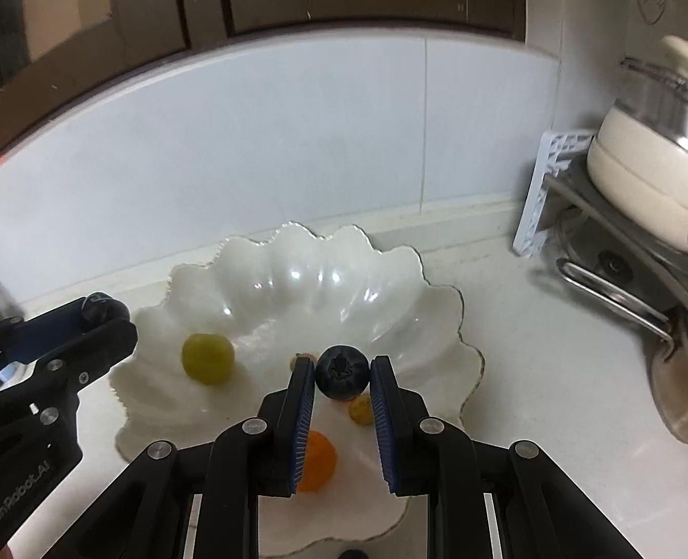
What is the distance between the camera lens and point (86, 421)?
23.4cm

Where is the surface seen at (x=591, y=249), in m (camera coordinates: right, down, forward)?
(0.322, -0.039, 0.322)

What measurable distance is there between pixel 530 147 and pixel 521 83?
0.290 ft

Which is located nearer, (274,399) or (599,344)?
(274,399)

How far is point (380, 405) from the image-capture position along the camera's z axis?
9.5 centimetres

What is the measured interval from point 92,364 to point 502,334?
1.071 feet

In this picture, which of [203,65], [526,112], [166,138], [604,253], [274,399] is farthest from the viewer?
[604,253]

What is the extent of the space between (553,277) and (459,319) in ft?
0.692

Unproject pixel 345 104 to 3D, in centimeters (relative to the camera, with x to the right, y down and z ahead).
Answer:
(0.1, -15.8, 25.7)

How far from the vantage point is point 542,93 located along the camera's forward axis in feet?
0.903

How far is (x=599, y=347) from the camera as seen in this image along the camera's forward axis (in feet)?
0.851

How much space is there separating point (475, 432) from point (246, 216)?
0.296m

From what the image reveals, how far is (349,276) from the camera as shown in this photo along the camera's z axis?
1.005 ft

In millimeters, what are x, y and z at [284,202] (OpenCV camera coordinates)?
(-60, -78, 314)

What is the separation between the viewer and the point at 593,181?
0.780ft

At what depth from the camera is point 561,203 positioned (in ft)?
1.036

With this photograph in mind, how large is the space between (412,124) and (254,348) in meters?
0.267

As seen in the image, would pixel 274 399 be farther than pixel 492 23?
No

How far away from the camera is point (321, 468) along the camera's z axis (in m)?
0.183

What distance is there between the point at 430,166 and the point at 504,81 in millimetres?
134

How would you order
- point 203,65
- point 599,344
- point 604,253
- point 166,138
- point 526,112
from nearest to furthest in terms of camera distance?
1. point 203,65
2. point 166,138
3. point 599,344
4. point 526,112
5. point 604,253

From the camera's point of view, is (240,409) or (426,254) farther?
(426,254)

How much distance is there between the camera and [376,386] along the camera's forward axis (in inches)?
4.09
